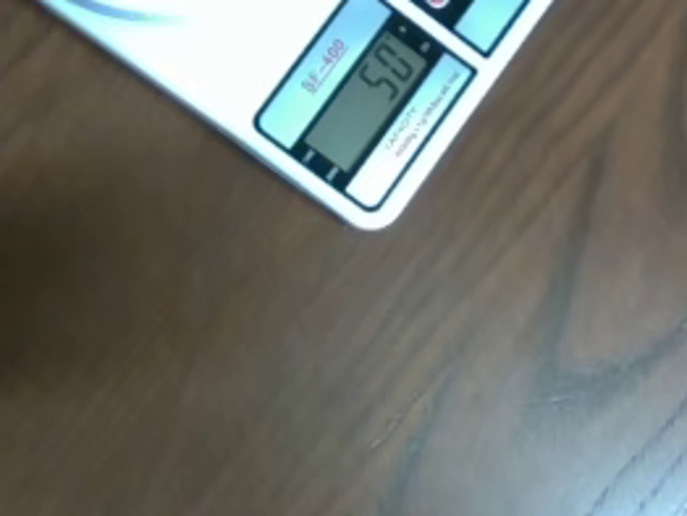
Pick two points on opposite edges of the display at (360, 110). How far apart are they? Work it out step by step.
Actual size: about 5.2 cm
Edge pixels: (326, 158), (408, 46)
Size in pixels = sqrt((408 - 326)^2 + (158 - 46)^2) = 139 px
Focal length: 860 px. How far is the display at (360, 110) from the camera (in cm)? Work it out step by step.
Depth = focal length * actual size / size in pixels = 860 * 5.2 / 139 = 32.2 cm
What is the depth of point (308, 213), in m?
0.323
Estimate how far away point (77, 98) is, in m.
0.326
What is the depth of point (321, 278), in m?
0.320
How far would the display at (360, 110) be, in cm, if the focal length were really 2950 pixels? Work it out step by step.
Depth = focal length * actual size / size in pixels = 2950 * 5.2 / 139 = 110.4 cm
